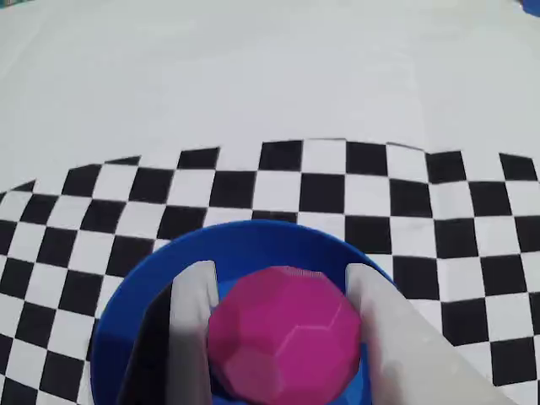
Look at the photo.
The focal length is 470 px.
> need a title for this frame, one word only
Grasp
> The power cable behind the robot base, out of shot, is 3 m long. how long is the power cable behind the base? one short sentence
The power cable is 3 m long.
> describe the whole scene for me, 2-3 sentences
A pink, faceted, roughly round object sits between the two pale gripper fingers at the bottom of the view. Behind it is a round blue dish or plate on a black and white checkered surface. The area beyond the checks is plain white.
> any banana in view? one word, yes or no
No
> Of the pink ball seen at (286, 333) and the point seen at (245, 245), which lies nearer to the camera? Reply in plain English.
That's the pink ball.
